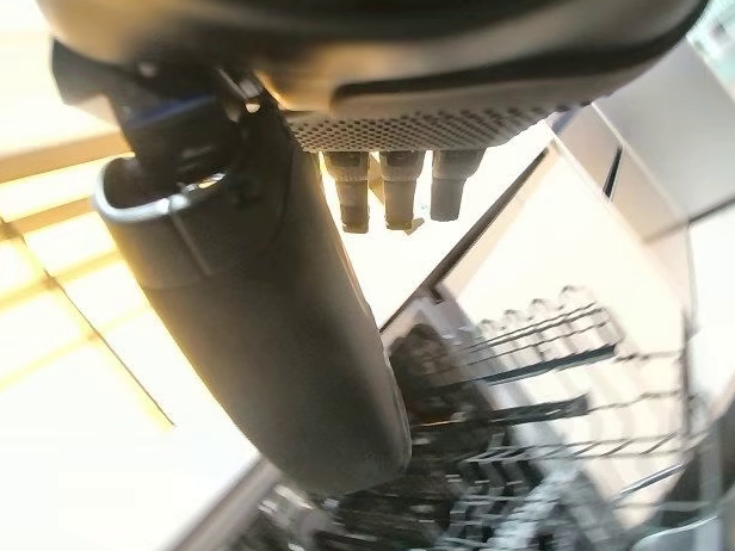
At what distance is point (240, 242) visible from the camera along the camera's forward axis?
2.16 inches

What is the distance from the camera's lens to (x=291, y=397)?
0.075 metres

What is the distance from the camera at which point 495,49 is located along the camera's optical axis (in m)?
0.044

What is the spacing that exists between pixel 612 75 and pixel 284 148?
0.047 meters

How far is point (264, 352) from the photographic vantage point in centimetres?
6.7

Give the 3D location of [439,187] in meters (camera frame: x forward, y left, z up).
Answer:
(0.136, -0.027, 0.033)

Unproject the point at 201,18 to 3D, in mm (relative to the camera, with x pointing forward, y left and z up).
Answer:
(41, 19, 29)

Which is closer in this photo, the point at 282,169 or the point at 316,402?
the point at 282,169

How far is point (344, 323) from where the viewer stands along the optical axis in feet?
0.238

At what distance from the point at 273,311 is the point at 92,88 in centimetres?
4.0

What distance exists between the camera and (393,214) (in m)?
0.162

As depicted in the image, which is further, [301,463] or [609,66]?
[301,463]

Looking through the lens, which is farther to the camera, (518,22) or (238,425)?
(238,425)

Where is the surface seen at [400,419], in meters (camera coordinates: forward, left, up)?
(0.100, -0.009, -0.040)

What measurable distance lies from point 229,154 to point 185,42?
0.043 feet

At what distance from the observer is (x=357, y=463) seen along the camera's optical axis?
3.64 inches

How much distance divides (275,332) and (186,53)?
43 mm

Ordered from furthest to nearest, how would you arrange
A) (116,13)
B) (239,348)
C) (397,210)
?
(397,210), (239,348), (116,13)

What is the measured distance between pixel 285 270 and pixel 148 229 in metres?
0.021

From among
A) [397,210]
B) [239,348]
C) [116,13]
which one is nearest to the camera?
[116,13]

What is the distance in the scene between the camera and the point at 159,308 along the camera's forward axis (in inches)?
2.51

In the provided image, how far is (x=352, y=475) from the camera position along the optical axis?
94mm

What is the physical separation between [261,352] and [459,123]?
54 millimetres
